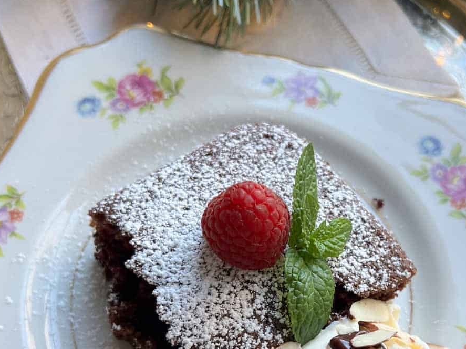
<question>I'm curious how wide the red raspberry is. A rough figure will do. Spell it out.</question>
<answer>Twenty-one millimetres.</answer>
<question>How long is the fresh mint sprig, measured along its longest visible side? A rough figure will do. Spell it out.</question>
<answer>Fifty millimetres.</answer>
<question>How long is the mint leaf at [304, 199], measured along its longest visible side? A rough figure will do. Spell it out.</question>
<answer>Twenty-six millimetres.</answer>
